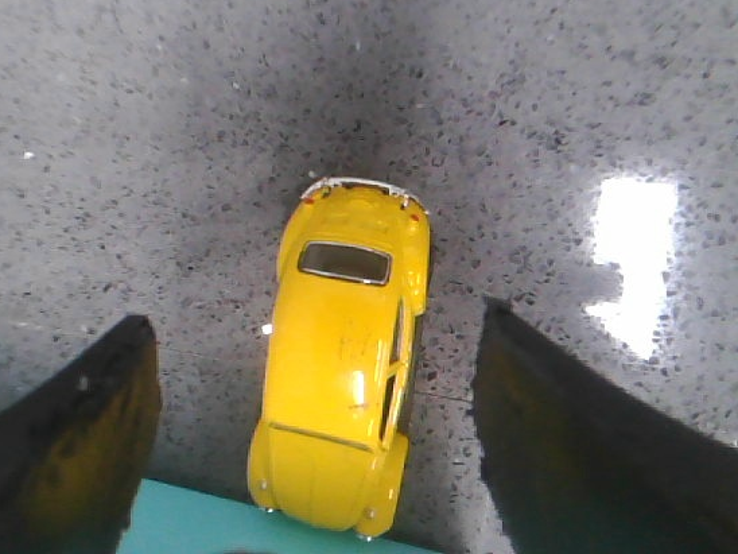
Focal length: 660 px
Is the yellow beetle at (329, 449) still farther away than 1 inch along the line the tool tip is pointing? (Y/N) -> Y
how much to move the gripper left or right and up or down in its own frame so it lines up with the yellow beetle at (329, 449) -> 0.006 meters right / 0.048 meters down
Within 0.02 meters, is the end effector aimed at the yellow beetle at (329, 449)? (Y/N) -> N
